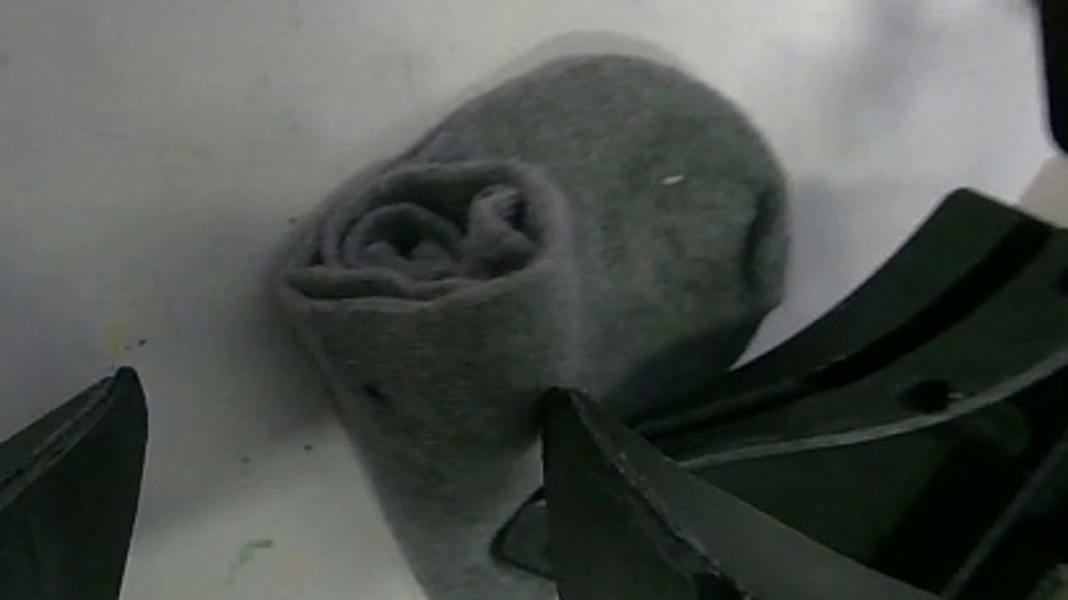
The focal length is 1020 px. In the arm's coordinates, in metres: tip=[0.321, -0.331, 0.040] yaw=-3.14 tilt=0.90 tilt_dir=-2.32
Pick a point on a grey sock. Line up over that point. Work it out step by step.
Grey sock: pixel (562, 284)
Where the gripper would land: (238, 354)
Offset right in the image ≈ 0.031 m
Offset up in the image ≈ 0.016 m
Image right, in the arm's axes = (cos(yaw), sin(yaw)) = (cos(-3.14), sin(-3.14)) = (-1.000, -0.002)
Image up, in the arm's axes = (-sin(yaw), cos(yaw)) = (0.002, -1.000)
Move = offset right · image right + offset up · image up = 0.031 · (-1.000, -0.002) + 0.016 · (0.002, -1.000) = (-0.031, -0.016) m
Goal = tip + move = (0.321, -0.331) + (-0.031, -0.016) = (0.290, -0.347) m
Length of the move = √((-0.031)² + (-0.016)²) = 0.035 m
Lined up already (within 0.02 m)? 0.035 ≥ 0.02, so no
